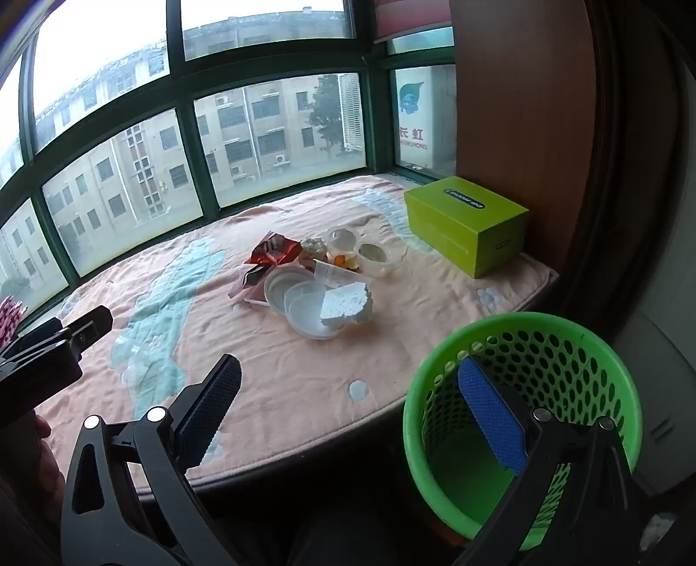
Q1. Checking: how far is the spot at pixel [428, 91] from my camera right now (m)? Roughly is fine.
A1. 0.80

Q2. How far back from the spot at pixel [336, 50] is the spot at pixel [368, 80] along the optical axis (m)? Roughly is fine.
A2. 0.11

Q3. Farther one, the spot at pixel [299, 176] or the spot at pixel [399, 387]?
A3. spot at pixel [299, 176]

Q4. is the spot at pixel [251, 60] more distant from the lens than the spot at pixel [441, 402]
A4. Yes.

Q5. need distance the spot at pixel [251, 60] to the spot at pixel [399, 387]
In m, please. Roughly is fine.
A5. 0.87

